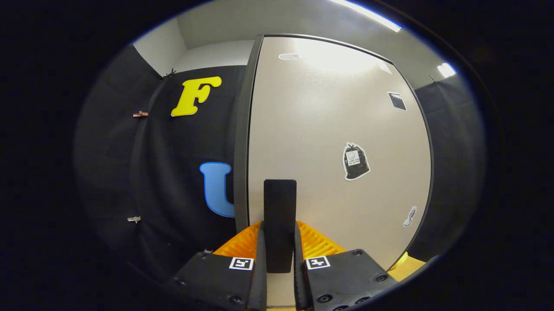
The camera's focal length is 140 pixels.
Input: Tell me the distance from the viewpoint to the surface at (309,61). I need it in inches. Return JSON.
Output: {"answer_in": 7.0}
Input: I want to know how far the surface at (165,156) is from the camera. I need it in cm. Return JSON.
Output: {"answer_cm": 53.8}
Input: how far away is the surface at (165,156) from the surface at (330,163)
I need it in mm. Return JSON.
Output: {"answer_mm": 743}
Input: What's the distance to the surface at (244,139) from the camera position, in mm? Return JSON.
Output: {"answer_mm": 163}
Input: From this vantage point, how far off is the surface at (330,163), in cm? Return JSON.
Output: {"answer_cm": 15.9}
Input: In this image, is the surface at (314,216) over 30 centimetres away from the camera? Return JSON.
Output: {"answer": false}
